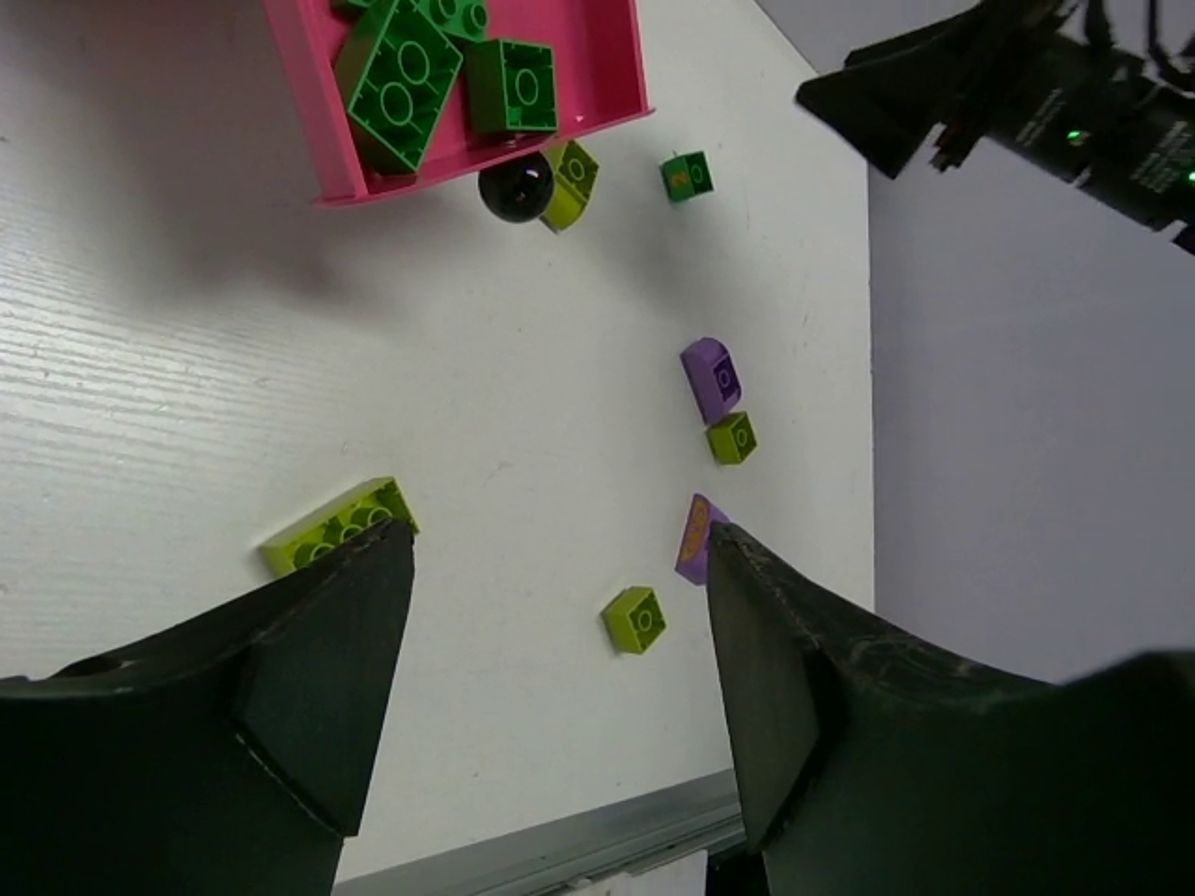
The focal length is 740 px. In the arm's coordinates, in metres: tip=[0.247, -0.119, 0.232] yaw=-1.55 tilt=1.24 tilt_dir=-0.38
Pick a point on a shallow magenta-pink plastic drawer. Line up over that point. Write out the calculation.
Shallow magenta-pink plastic drawer: pixel (590, 32)
Where the gripper would land: (158, 555)
Gap right in the picture ≈ 0.110 m
Gap up in the picture ≈ 0.235 m
Picture right, in the arm's axes = (cos(yaw), sin(yaw)) = (cos(-1.55), sin(-1.55)) = (0.021, -1.000)
Picture up, in the arm's axes = (-sin(yaw), cos(yaw)) = (1.000, 0.021)
Move = gap right × picture right + gap up × picture up = 0.110 × (0.021, -1.000) + 0.235 × (1.000, 0.021) = (0.237, -0.105) m
Target = tip + move = (0.247, -0.119) + (0.237, -0.105) = (0.484, -0.224) m
Length of the move = √(0.237² + (-0.105)²) = 0.259 m
Lined up to begin with (within 0.02 m)? 0.259 ≥ 0.02, so no
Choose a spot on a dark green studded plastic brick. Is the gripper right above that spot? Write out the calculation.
Dark green studded plastic brick: pixel (508, 75)
Where the gripper would land: (158, 555)
Gap right in the picture ≈ 0.061 m
Gap up in the picture ≈ 0.184 m
Picture right, in the arm's axes = (cos(yaw), sin(yaw)) = (cos(-1.55), sin(-1.55)) = (0.021, -1.000)
Picture up, in the arm's axes = (-sin(yaw), cos(yaw)) = (1.000, 0.021)
Move = gap right × picture right + gap up × picture up = 0.061 × (0.021, -1.000) + 0.184 × (1.000, 0.021) = (0.185, -0.057) m
Target = tip + move = (0.247, -0.119) + (0.185, -0.057) = (0.432, -0.176) m
Length of the move = √(0.185² + (-0.057)²) = 0.194 m
Lined up (within 0.02 m)? 0.194 ≥ 0.02, so no
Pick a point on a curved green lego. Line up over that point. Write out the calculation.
Curved green lego: pixel (376, 503)
Where the gripper would land: (158, 555)
Gap right in the picture ≈ 0.087 m
Gap up in the picture ≈ 0.027 m
Picture right, in the arm's axes = (cos(yaw), sin(yaw)) = (cos(-1.55), sin(-1.55)) = (0.021, -1.000)
Picture up, in the arm's axes = (-sin(yaw), cos(yaw)) = (1.000, 0.021)
Move = gap right × picture right + gap up × picture up = 0.087 × (0.021, -1.000) + 0.027 × (1.000, 0.021) = (0.029, -0.086) m
Target = tip + move = (0.247, -0.119) + (0.029, -0.086) = (0.276, -0.205) m
Length of the move = √(0.029² + (-0.086)²) = 0.091 m
Lined up to begin with (within 0.02 m)? 0.091 ≥ 0.02, so no
